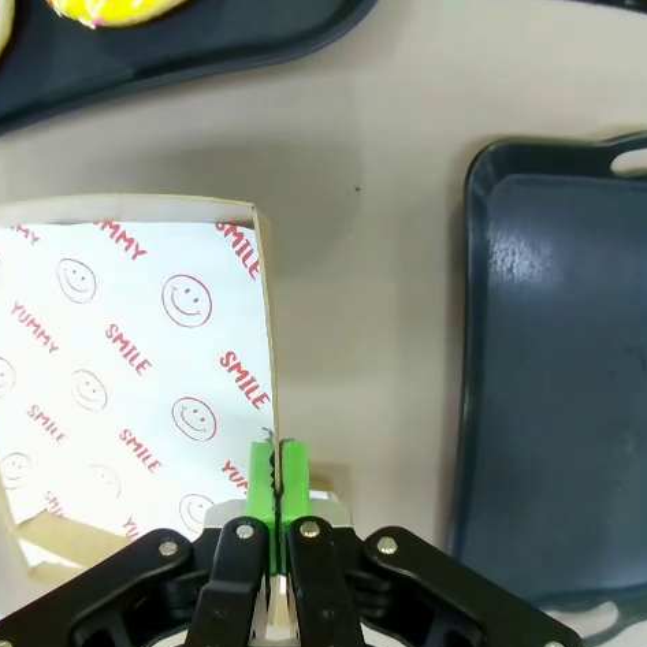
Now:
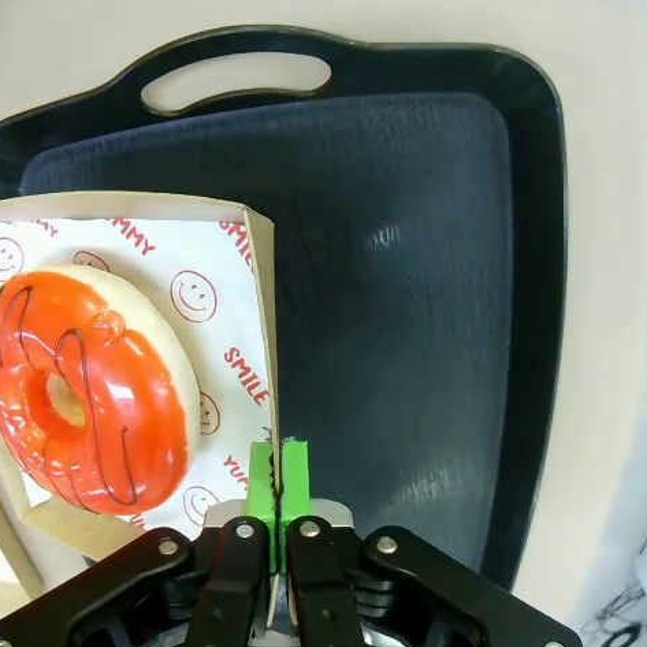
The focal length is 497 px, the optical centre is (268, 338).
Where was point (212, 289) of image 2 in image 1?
moved
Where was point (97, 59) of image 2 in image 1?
[559, 111]
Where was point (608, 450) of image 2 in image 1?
out of view
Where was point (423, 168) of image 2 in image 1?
out of view
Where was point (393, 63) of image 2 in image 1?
out of view
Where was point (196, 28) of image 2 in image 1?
[628, 112]
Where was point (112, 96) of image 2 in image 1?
[601, 152]
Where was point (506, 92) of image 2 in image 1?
out of view
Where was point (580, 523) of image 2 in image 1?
out of view
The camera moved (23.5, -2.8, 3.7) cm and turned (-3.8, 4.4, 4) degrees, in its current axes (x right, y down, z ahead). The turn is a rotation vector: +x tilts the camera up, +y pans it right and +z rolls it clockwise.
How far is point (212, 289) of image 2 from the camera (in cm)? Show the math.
In image 1: it moved, so can't triangulate
Depth ≈ 15.0 cm
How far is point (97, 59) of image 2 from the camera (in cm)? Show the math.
In image 1: (559, 111)
Lens distortion: too large to triangulate
Depth ≈ 21.2 cm
